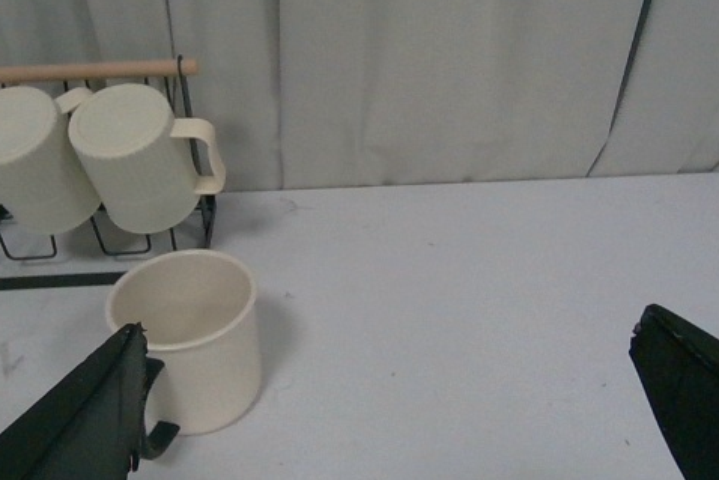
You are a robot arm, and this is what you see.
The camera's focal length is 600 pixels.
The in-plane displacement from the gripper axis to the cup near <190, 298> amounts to 100 mm to the left and 213 mm down.
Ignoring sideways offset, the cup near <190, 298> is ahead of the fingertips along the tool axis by 259 mm.
